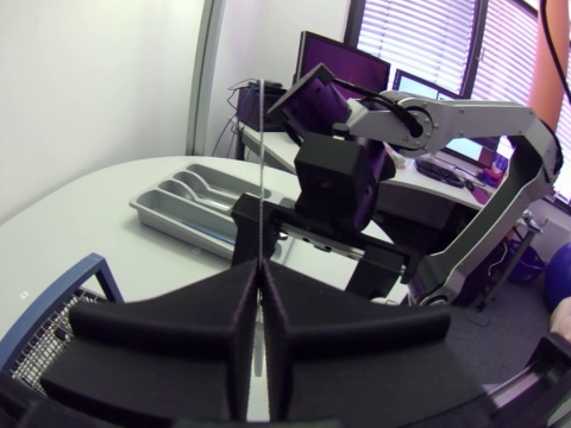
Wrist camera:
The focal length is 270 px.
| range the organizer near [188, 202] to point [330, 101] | 450 mm |
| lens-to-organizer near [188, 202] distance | 583 mm |
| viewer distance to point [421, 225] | 2277 mm |
